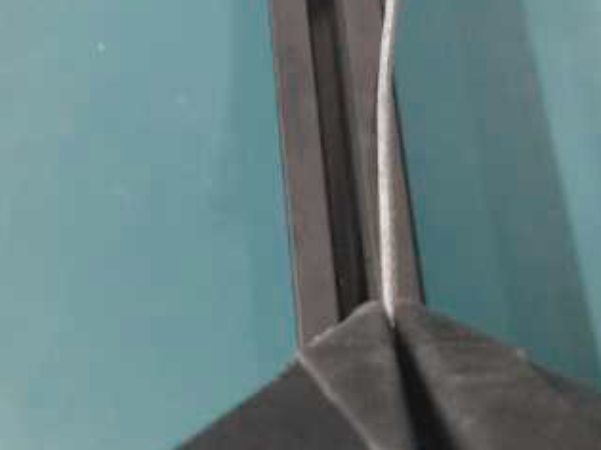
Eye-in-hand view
### the depth at the surface at (477, 140)? (in inches)
9.6 in

### The surface at (531, 439) is how far from the camera? (in inches)
3.8 in

### the depth at the surface at (300, 2)? (in inches)
8.7 in

### What's the depth of the surface at (441, 250) in this frame? (in inches)
9.2 in

### What's the camera's distance to the surface at (207, 347)? (in inches)
9.2 in

